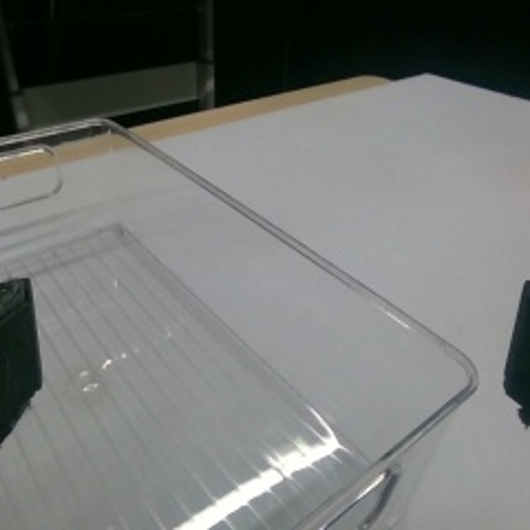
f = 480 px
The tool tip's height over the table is 11.3cm.
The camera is 18.7cm above the table.
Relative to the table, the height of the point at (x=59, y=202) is 2.8cm.
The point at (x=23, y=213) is 2.3cm above the table.
